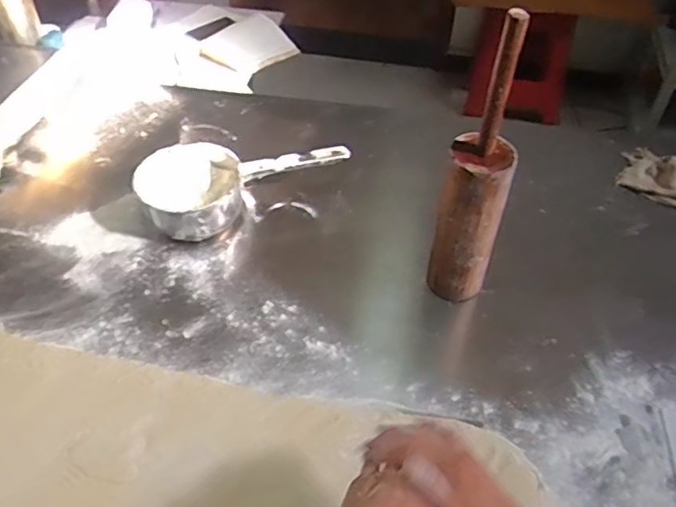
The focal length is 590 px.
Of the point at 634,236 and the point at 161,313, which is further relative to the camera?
the point at 634,236

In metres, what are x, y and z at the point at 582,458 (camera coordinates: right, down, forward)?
(0.298, 0.250, 0.724)

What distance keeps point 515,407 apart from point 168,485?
440 millimetres

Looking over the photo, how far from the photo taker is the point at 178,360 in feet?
2.63

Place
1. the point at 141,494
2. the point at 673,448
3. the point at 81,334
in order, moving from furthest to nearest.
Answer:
1. the point at 81,334
2. the point at 673,448
3. the point at 141,494

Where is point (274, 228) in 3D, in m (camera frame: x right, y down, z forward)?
(-0.106, -0.041, 1.001)

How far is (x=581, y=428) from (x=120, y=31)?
1.68 metres

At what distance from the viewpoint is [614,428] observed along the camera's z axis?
0.75m

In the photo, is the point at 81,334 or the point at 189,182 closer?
the point at 81,334

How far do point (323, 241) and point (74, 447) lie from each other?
495mm

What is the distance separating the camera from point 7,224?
98.1 cm

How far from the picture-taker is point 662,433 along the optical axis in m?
0.75

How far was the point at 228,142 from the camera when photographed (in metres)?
1.14

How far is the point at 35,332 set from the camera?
2.711 ft

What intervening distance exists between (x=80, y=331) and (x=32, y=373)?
3.25 inches

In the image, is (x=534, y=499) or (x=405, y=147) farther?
(x=405, y=147)

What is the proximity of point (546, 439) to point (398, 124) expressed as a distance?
71.6 centimetres

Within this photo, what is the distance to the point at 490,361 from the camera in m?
0.82

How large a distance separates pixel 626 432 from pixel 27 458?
2.411ft

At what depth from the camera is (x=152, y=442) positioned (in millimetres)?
705

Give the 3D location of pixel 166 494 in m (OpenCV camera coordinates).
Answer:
(-0.194, 0.272, 0.666)

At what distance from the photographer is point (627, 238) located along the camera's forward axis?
3.316ft

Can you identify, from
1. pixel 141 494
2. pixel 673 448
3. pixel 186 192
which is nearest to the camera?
pixel 141 494
